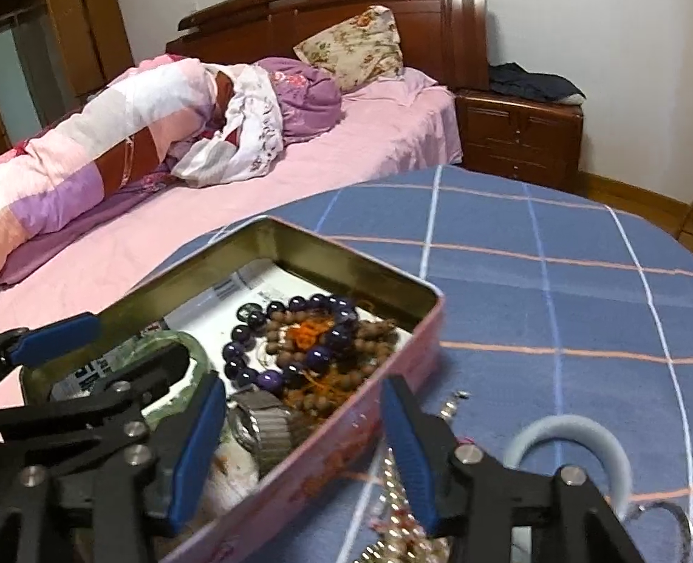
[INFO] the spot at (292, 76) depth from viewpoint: 101.3 centimeters
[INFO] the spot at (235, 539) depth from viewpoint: 11.0 centimeters
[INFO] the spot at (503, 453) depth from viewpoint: 15.7 centimeters
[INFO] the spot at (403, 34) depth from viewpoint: 136.9 centimeters
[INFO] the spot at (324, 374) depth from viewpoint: 17.8 centimeters
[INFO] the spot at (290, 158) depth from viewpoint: 91.2 centimeters
